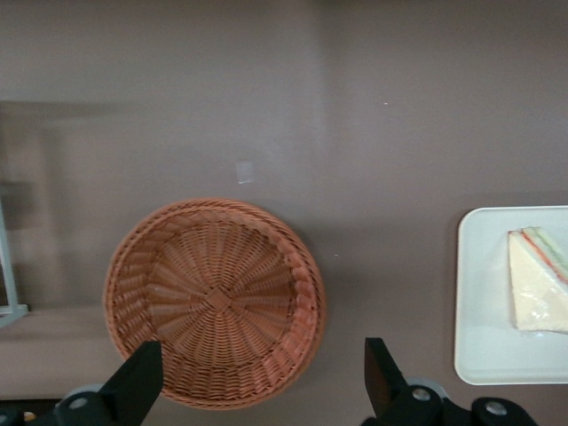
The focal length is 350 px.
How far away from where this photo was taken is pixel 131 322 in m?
0.482

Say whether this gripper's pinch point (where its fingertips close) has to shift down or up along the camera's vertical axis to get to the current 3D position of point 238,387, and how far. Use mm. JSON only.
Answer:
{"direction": "down", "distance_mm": 188}

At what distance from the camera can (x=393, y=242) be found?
1.636ft

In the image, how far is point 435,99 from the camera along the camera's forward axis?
0.475m

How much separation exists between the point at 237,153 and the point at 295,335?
27.1 centimetres

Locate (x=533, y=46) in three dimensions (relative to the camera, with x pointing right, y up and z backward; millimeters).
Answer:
(334, 232, -464)

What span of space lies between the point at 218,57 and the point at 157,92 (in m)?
0.099

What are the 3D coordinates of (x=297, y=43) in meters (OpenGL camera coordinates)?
(0.015, 0.239, -0.470)

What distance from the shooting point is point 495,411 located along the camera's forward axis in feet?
0.305

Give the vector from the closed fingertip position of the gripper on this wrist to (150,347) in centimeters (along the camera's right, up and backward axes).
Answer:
(-4.2, 0.1, 2.7)

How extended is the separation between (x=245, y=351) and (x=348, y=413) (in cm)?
19.1

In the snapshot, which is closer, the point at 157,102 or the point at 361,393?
the point at 157,102

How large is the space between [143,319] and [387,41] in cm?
51.9

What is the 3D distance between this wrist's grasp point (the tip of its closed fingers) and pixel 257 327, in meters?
0.354

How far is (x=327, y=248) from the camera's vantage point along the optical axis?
501mm

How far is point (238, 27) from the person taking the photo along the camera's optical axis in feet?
1.537

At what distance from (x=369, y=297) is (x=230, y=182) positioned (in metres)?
0.265

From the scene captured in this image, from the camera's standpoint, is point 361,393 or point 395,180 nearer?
point 395,180

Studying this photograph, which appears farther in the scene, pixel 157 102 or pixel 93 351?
pixel 93 351

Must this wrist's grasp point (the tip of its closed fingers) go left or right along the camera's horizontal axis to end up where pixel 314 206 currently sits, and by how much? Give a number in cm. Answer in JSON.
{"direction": "right", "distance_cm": 5.2}

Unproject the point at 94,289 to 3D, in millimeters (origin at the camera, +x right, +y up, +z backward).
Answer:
(-290, -108, -516)

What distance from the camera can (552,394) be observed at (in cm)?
52.1

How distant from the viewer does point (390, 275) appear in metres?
0.505

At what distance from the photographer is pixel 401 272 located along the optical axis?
0.504m

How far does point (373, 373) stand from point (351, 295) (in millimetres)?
386
